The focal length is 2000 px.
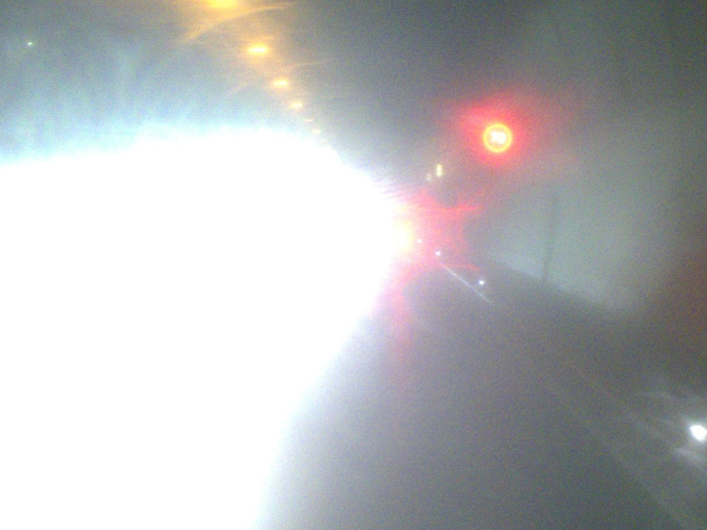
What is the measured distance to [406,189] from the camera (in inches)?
1378

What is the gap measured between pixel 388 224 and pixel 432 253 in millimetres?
922

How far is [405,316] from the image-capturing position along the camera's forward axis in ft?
115

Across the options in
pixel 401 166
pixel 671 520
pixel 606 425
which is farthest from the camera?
pixel 401 166

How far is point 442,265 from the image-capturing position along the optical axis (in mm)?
34751

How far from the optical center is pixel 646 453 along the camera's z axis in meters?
12.4

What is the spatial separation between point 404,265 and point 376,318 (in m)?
1.05

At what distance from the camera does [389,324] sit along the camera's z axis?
34.8 metres

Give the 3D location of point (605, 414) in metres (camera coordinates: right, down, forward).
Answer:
(1.81, 1.06, 14.34)

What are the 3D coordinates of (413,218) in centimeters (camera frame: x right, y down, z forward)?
(105, -82, 3492)

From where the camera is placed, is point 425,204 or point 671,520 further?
point 425,204

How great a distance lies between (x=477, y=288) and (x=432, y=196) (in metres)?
1.78

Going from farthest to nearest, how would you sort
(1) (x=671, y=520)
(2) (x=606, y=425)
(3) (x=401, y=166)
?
(3) (x=401, y=166), (2) (x=606, y=425), (1) (x=671, y=520)

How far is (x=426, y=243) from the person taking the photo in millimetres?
34822

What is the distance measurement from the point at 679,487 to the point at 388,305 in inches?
950

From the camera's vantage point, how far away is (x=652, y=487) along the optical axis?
1100 centimetres

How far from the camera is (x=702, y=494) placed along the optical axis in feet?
34.1

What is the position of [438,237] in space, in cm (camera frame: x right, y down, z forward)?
(149, -49, 3494)

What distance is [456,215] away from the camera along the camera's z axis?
114 ft

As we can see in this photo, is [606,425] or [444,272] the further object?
[444,272]

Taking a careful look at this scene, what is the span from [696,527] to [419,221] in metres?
25.6

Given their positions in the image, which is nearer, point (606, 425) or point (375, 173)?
point (606, 425)

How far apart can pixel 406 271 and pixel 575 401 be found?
1920cm
